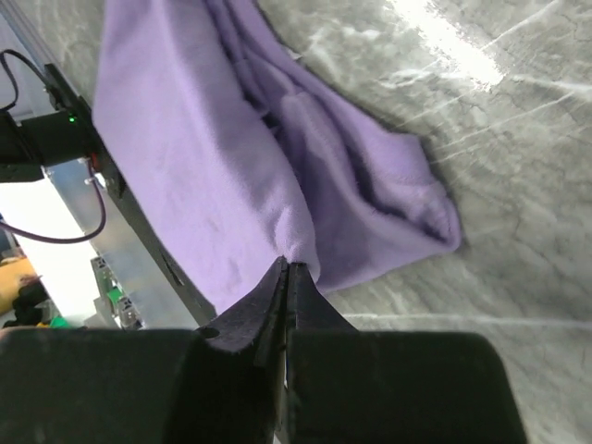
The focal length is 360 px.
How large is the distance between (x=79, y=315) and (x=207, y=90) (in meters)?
2.167

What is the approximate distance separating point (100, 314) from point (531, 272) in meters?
1.155

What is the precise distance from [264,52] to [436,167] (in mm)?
103

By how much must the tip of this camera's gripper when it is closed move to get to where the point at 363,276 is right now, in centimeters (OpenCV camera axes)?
(3.4, 0.9, 2.9)

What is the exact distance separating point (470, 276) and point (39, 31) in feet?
1.937

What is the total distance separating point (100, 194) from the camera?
559mm

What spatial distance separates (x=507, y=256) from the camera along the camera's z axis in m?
0.142

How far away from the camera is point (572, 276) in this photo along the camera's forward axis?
127 millimetres

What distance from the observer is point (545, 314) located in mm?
140

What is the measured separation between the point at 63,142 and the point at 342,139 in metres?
0.428

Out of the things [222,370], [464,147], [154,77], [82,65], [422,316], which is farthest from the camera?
[82,65]

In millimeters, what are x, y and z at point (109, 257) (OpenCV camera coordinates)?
(-417, 81, 776)

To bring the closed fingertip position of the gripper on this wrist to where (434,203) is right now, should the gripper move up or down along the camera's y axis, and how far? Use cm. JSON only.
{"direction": "up", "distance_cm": 2.5}

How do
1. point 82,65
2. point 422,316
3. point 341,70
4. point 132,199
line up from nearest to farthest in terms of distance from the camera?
point 341,70, point 422,316, point 82,65, point 132,199

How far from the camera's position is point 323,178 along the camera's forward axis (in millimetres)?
170

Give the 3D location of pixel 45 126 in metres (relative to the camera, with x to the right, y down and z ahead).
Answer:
(-0.314, -0.114, 0.438)

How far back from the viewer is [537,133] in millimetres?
117

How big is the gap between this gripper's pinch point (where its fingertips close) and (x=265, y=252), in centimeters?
2.0

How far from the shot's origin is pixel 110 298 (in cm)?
91.0

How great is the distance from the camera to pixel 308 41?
16.7 cm

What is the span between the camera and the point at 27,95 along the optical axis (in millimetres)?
701

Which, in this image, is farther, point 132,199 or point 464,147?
point 132,199

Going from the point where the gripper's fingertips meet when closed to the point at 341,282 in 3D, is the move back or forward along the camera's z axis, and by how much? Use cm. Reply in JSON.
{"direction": "forward", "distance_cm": 3.4}

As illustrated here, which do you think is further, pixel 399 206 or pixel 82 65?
pixel 82 65

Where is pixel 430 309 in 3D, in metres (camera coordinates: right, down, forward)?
(0.064, 0.045, 0.182)

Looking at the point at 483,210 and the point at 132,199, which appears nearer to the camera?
the point at 483,210

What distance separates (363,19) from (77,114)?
1.482ft
